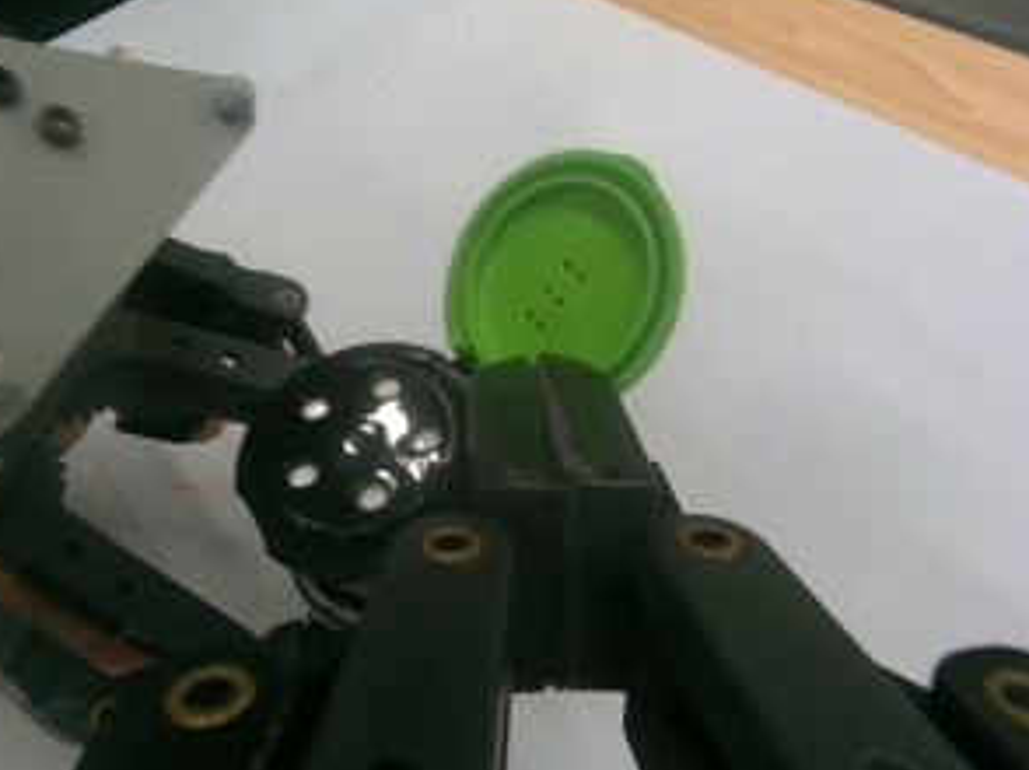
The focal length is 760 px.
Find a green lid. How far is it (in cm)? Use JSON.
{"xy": [568, 271], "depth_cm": 12.0}
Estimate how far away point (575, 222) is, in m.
0.119
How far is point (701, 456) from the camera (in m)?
0.220
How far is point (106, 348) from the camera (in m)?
0.121
